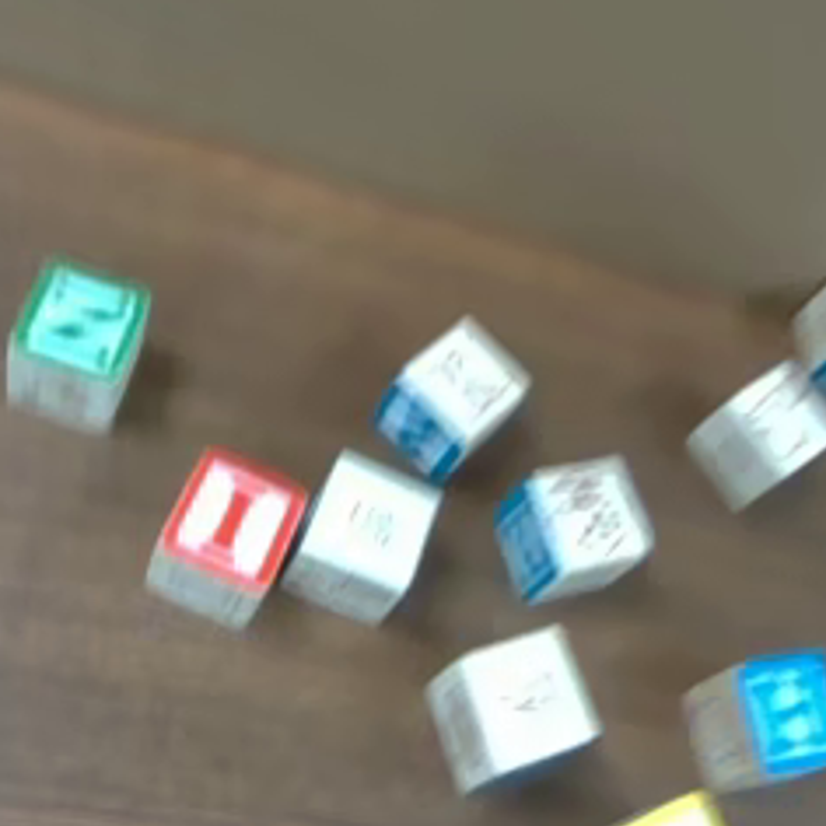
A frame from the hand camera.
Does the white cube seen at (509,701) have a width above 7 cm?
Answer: Nope.
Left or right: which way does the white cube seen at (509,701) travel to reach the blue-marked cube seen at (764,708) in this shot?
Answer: Right.
